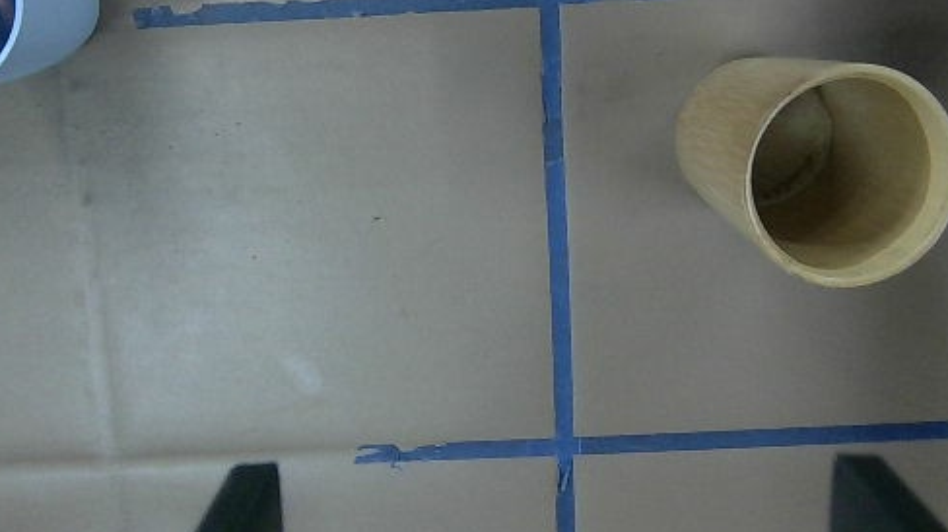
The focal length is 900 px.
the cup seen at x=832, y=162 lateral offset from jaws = Right 16 centimeters
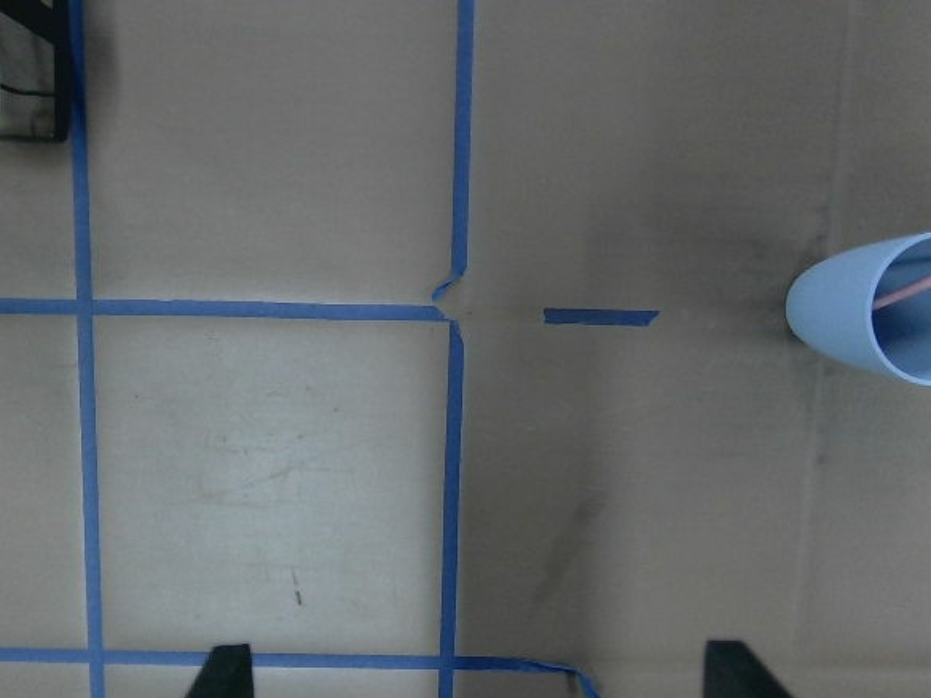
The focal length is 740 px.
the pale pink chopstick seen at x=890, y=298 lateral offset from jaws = Right 27 centimeters
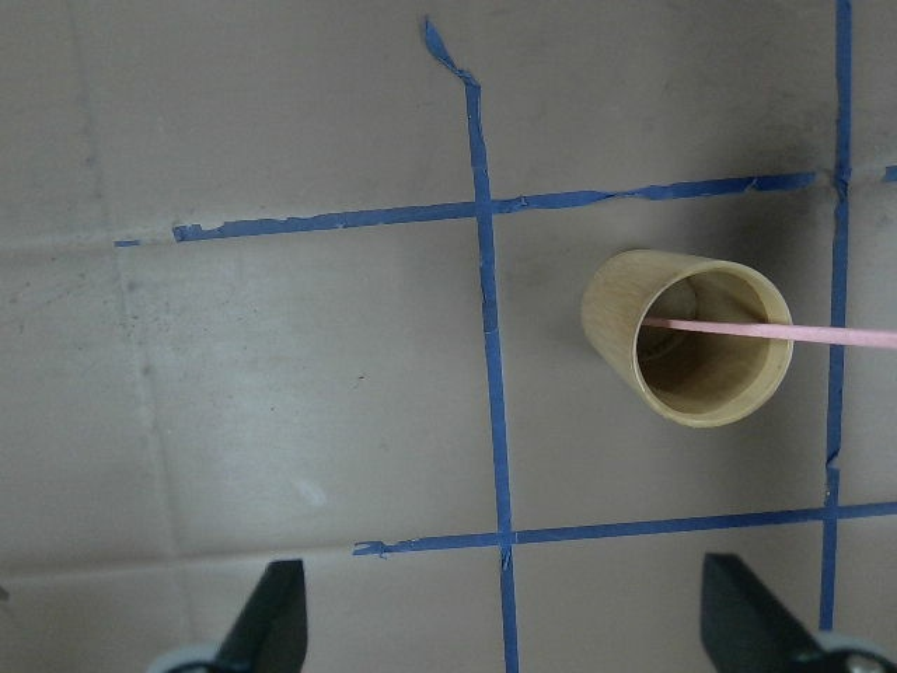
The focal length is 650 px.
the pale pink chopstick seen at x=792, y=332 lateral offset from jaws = Right 15 centimeters
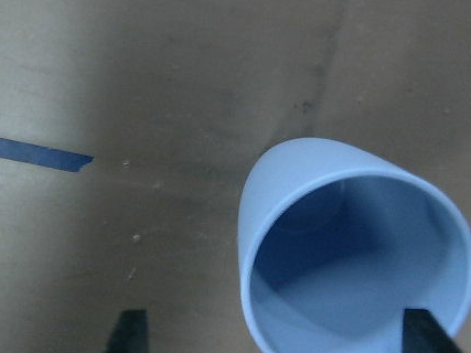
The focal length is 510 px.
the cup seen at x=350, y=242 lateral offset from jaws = Right 4 centimeters
